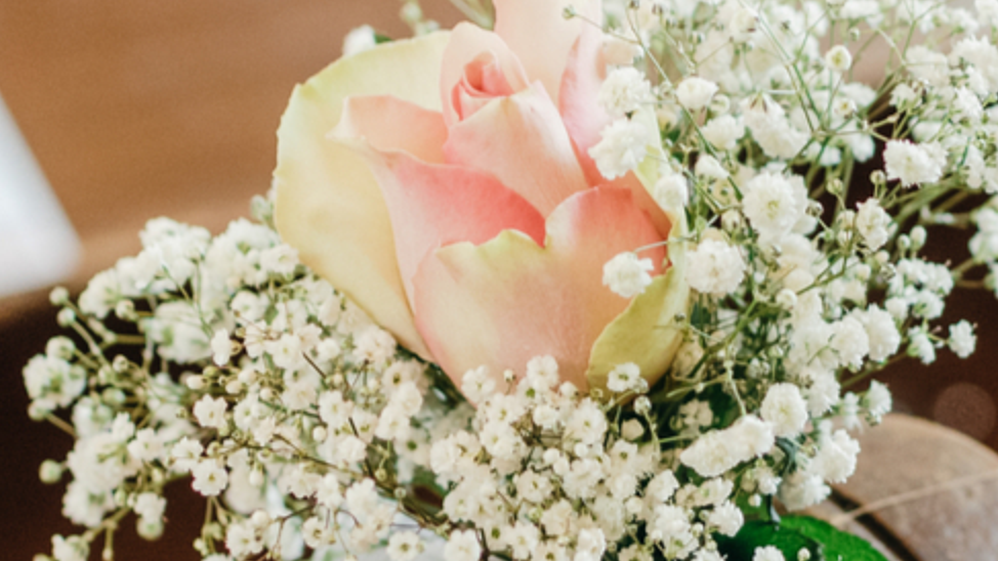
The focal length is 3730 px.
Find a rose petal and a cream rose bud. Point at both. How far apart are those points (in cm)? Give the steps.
Rose petal: at (347, 181), depth ≈ 62.8 cm
Cream rose bud: at (486, 193), depth ≈ 61.5 cm
Gap across the image ≈ 2.4 cm
Depth gap = 62.8 - 61.5 = 1.3 cm
Total distance = sqrt(gap across the image^2 + depth gap^2) = sqrt(2.4^2 + 1.3^2) = 2.7 cm
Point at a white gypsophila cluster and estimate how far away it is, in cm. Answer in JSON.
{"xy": [759, 256], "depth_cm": 63.2}
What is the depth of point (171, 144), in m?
1.33
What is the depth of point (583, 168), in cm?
62.1
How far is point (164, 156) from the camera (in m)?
1.32
